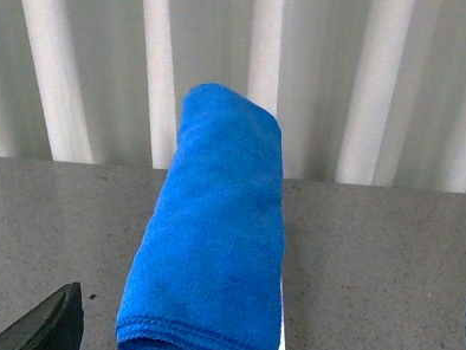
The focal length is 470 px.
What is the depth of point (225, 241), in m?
0.32
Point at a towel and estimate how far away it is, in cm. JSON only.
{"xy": [200, 304], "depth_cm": 27.6}
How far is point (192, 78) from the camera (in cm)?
65.3
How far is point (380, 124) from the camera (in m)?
0.66
